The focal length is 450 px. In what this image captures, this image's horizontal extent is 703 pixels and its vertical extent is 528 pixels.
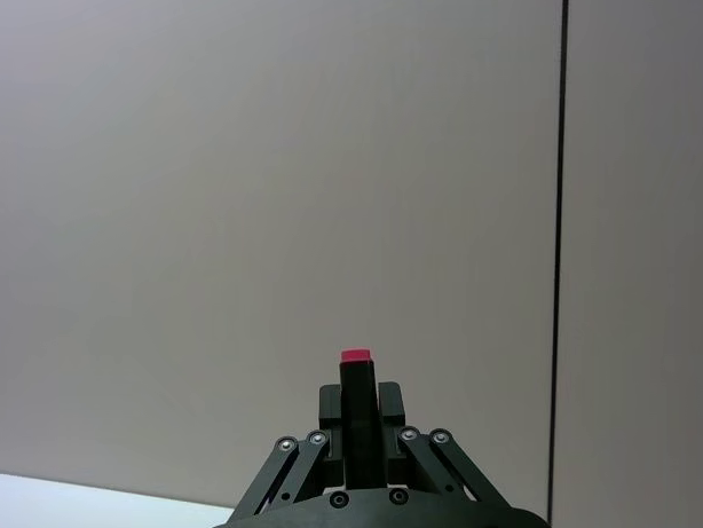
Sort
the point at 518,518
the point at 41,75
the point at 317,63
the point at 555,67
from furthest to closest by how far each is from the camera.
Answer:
1. the point at 41,75
2. the point at 317,63
3. the point at 555,67
4. the point at 518,518

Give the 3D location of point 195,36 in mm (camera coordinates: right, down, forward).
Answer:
(-134, -195, 382)

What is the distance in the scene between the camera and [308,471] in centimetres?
12.4

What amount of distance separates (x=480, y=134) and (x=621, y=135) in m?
0.10

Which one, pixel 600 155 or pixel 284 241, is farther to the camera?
pixel 284 241

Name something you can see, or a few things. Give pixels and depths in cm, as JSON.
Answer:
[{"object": "pen", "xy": [355, 384], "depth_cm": 15.2}]

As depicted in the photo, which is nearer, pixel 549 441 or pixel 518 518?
pixel 518 518

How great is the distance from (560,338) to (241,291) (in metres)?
0.29

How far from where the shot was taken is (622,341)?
0.35 m

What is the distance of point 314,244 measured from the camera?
40.2 cm

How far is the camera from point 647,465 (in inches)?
14.64

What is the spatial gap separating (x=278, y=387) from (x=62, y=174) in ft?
1.00

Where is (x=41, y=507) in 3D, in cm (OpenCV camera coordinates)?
(-35.3, 27.8, 50.8)

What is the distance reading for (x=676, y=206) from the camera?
32.0 cm

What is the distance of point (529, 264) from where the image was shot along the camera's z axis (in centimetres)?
35.8

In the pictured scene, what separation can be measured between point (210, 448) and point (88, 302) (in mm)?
206

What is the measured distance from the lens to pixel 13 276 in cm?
49.6

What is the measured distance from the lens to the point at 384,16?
1.116 ft
